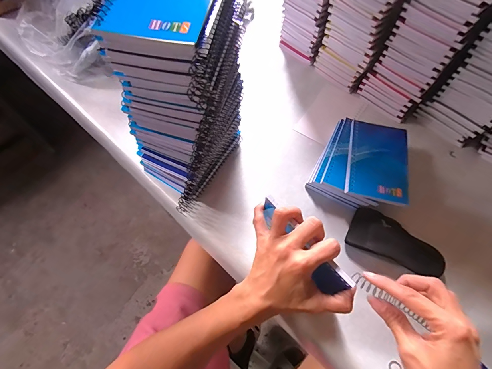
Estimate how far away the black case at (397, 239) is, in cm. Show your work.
Edges: (350, 222), (445, 264)
True size ≈ 13.8 cm
Size in the image = √((445 − 350)² + (264 − 222)²) = 104 px
Focal length ≈ 290 px
Depth = focal length × true size ÷ size in the image = 290 × 13.8 ÷ 104 = 38.5 cm
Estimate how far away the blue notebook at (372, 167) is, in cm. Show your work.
Edges: (377, 124), (377, 201)
True size ≈ 11.1 cm
Size in the image = 201 − 124 = 77 px
Depth = focal length × true size ÷ size in the image = 290 × 11.1 ÷ 77 = 41.8 cm
